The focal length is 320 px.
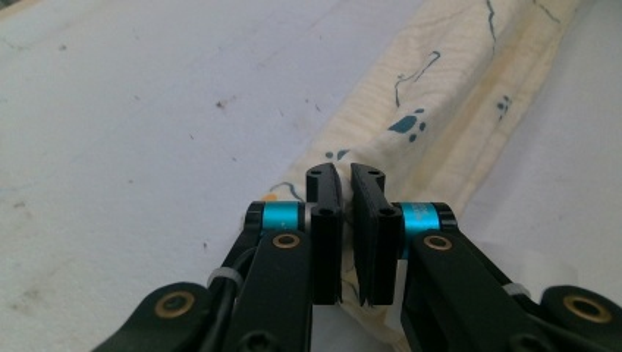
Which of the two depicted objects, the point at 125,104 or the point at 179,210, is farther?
the point at 125,104

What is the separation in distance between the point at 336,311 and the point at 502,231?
0.256 ft

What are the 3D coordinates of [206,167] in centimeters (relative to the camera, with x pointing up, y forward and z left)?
(0.4, 16.5, 5.4)

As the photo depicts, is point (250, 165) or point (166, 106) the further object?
point (166, 106)

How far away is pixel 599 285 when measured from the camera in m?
0.119

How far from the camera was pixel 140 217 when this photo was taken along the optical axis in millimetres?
151

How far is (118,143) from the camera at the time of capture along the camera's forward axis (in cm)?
18.0

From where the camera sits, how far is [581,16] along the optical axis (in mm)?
209

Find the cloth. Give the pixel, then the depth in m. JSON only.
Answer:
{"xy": [432, 110], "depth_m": 0.127}

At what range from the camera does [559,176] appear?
0.145 m

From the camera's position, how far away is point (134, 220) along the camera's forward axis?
15.0 cm

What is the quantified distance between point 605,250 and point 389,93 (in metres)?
0.113

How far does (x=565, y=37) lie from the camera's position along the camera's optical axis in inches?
7.84

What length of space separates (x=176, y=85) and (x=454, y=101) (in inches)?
6.50

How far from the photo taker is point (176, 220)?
149mm

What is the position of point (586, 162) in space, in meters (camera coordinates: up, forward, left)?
(0.007, 0.148, -0.129)

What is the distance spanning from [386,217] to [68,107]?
0.221 m

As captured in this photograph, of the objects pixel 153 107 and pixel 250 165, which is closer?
pixel 250 165
